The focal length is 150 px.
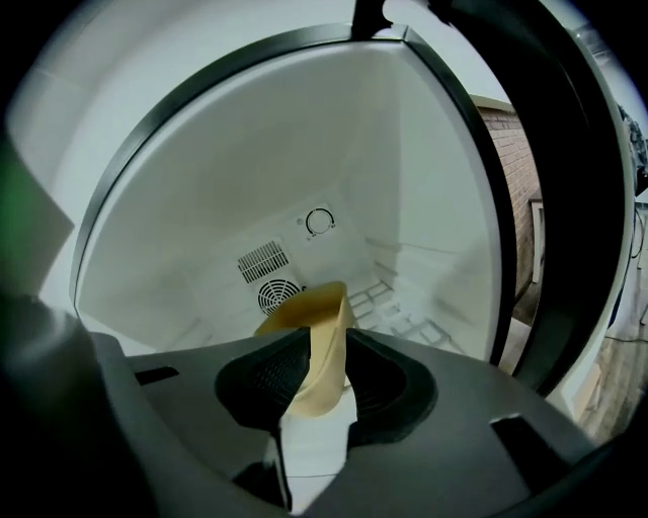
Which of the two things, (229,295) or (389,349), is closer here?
(389,349)

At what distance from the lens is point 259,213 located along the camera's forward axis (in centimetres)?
23.7

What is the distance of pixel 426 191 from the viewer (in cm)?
7.4

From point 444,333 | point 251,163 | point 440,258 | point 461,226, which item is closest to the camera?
point 461,226

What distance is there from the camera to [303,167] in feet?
0.71

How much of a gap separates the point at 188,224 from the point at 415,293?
0.36 m

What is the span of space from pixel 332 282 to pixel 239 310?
19.4cm

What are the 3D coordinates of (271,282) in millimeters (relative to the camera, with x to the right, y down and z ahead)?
(-95, 45, 263)

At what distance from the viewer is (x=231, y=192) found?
0.21 m

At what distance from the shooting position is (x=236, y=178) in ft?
0.68

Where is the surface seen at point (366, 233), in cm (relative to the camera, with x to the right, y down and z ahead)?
(6.1, -3.6, 22.3)

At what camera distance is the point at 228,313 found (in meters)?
0.27

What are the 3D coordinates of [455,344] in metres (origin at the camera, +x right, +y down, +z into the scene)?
(0.114, 0.077, 0.100)

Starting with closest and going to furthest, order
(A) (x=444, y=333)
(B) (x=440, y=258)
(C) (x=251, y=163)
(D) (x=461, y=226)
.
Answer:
(D) (x=461, y=226), (B) (x=440, y=258), (A) (x=444, y=333), (C) (x=251, y=163)

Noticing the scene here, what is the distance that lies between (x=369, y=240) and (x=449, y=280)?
0.14 metres

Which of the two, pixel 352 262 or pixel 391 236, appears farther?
pixel 352 262

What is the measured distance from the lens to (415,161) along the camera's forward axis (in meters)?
0.07

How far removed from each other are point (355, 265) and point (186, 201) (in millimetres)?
314

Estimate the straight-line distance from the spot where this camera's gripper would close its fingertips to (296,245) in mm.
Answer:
170

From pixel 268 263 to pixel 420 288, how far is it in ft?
0.75

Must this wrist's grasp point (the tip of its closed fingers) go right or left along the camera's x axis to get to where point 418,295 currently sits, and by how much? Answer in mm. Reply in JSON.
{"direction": "right", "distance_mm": 105}

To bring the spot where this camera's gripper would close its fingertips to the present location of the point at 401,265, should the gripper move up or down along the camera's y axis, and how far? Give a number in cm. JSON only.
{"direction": "up", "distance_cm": 4.4}

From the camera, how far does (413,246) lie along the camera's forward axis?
0.380 ft

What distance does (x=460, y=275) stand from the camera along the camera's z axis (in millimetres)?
76

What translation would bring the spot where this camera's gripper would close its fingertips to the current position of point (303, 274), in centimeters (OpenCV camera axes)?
(-3.1, -2.3, 15.8)

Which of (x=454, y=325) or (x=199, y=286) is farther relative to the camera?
(x=199, y=286)

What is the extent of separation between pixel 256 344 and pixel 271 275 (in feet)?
0.66
